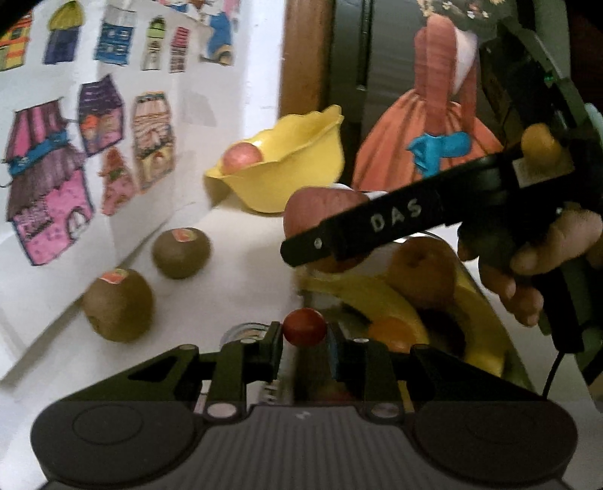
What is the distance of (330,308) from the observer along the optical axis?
24.4 cm

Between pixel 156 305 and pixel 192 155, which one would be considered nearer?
pixel 156 305

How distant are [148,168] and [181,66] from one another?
0.14 m

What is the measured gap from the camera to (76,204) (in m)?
0.16

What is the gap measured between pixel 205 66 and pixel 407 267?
36.5 cm

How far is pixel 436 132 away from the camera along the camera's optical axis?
2.414 ft

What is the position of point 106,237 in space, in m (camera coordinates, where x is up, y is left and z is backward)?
(0.020, 0.167, -0.194)

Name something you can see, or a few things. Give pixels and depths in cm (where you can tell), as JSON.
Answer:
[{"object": "brown apple", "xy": [424, 271], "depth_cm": 20.5}, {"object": "orange fruit", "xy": [392, 332], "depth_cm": 15.3}, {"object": "orange dress", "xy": [426, 124], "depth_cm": 72.2}, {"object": "metal tray", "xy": [486, 298]}, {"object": "small red cherry tomato", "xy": [304, 326], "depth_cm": 12.6}, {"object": "wooden post", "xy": [307, 53], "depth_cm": 43.1}]

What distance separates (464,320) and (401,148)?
27.21 inches

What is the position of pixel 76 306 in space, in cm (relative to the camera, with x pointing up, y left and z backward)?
(-3.8, 18.5, -17.1)

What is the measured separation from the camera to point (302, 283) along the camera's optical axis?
24.3 centimetres

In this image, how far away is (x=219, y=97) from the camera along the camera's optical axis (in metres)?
0.37

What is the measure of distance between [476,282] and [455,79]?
735mm

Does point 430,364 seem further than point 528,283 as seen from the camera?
No

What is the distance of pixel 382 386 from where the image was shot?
7.1cm

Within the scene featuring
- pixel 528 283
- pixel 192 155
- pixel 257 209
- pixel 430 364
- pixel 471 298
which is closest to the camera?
pixel 430 364

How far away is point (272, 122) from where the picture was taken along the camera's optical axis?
518 millimetres

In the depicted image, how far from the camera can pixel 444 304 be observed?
8.55 inches
